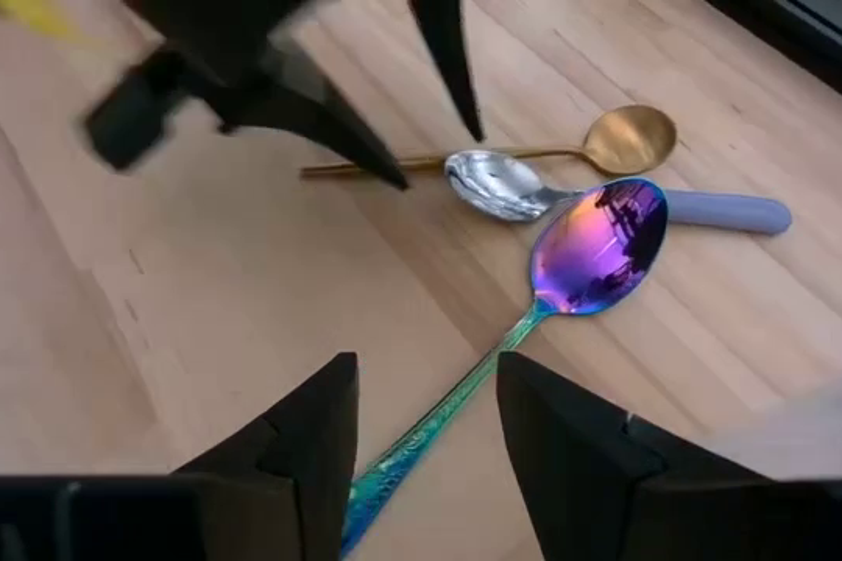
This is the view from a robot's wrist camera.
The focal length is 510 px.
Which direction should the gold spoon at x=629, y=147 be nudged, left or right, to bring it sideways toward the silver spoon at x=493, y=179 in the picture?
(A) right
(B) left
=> (B)
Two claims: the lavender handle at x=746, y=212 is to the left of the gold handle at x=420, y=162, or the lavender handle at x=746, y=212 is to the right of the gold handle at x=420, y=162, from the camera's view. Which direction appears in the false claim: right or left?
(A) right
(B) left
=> (B)
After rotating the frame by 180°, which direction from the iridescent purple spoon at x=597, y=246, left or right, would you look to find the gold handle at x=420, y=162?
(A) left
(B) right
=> (B)
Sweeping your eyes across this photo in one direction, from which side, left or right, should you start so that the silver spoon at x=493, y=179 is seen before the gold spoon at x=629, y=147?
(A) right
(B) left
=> (B)
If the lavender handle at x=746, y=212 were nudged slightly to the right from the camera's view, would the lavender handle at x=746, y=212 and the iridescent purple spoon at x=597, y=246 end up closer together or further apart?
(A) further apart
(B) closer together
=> (A)
